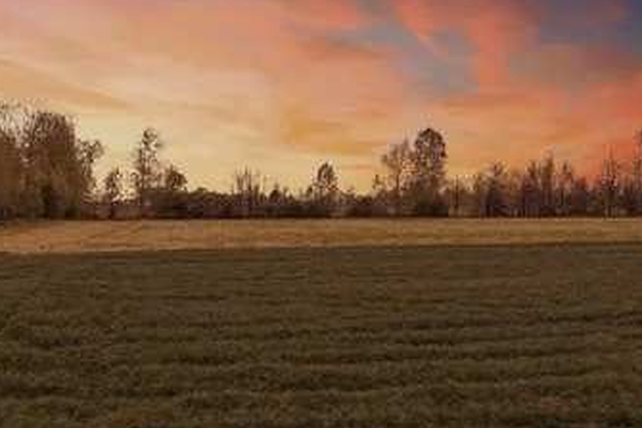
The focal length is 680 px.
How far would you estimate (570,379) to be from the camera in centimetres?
1388

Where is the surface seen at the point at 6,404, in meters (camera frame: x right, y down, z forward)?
(-5.39, 3.25, 11.52)

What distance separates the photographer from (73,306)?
20.8 meters

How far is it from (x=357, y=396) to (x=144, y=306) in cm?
1052

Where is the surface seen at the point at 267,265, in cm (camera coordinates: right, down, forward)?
(-259, 243, 3242)

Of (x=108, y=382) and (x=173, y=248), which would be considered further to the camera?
(x=173, y=248)

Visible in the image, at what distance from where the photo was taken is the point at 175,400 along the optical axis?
11919 mm

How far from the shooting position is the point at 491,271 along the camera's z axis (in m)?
31.2

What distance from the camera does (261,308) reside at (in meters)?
21.0

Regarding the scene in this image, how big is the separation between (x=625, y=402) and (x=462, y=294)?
11.7 m

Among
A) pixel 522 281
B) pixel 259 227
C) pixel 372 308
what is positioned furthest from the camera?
pixel 259 227

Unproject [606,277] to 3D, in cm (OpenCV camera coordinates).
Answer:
(1182, 258, 3013)

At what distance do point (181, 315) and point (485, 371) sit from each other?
889 centimetres

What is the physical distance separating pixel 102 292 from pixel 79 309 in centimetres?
359

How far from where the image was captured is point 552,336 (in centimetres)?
1809

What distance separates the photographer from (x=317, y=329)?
713 inches

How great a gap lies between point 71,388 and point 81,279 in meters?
15.2

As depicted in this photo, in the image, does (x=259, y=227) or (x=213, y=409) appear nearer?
(x=213, y=409)

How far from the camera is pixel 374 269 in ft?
103

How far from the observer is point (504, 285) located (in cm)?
2692

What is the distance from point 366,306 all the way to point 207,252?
19.4 m

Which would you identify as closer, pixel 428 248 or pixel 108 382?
pixel 108 382

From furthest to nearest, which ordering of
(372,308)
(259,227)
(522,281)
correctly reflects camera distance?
(259,227) → (522,281) → (372,308)
